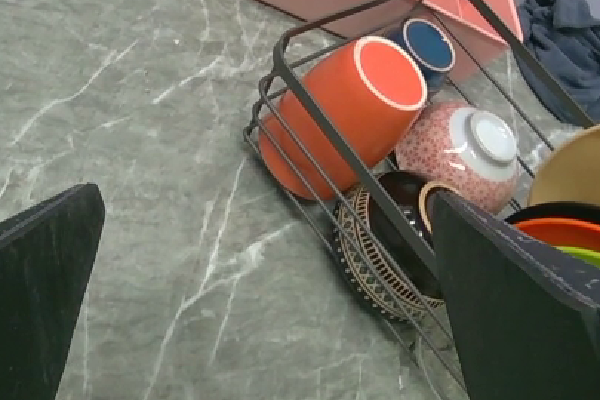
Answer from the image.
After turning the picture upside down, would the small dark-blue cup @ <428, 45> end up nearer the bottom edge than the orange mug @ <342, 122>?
Yes
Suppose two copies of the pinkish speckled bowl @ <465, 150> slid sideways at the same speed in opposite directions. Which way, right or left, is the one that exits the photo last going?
Left
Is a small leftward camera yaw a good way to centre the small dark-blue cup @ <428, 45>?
No
